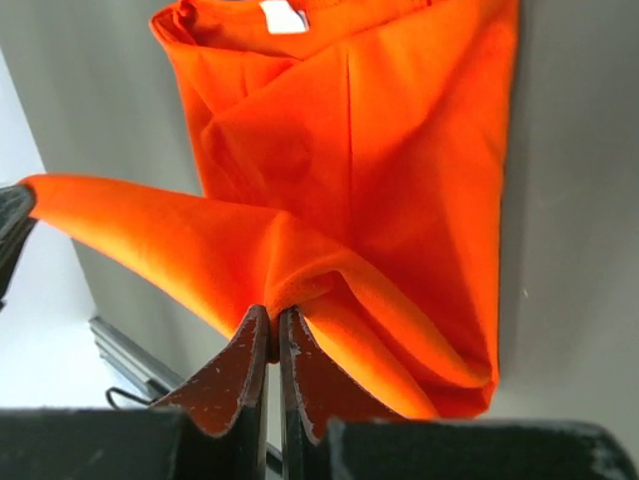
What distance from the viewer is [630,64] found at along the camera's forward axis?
16.3cm

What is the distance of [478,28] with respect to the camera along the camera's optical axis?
0.178m

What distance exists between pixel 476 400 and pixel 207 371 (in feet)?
0.607

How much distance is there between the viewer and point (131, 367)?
2.382ft

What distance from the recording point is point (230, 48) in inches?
11.14

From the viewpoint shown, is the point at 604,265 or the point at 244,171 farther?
the point at 244,171

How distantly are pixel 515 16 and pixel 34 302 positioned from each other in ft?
2.577

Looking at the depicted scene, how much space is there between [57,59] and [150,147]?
0.561 ft

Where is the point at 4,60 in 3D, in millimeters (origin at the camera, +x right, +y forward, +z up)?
(-427, 638, 243)

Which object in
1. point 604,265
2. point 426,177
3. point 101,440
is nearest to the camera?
point 101,440

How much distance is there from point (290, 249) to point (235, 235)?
30 millimetres

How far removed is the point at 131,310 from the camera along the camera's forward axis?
62.8 centimetres

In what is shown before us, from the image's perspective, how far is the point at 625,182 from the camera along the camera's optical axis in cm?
17.8

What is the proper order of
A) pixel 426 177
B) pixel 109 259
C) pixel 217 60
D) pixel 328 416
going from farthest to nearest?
pixel 109 259 > pixel 217 60 > pixel 426 177 > pixel 328 416

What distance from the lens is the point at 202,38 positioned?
296 mm

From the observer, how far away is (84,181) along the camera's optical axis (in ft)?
0.821

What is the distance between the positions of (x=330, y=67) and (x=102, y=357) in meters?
0.765

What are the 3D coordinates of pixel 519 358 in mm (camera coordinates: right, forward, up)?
(95, 239, -57)

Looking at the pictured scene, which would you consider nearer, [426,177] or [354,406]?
[354,406]

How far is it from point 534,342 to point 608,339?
0.104 feet

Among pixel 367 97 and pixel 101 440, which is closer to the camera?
pixel 101 440

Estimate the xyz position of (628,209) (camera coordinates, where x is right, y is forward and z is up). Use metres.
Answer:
(0.110, 0.181, 0.011)

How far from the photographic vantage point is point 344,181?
0.249 m
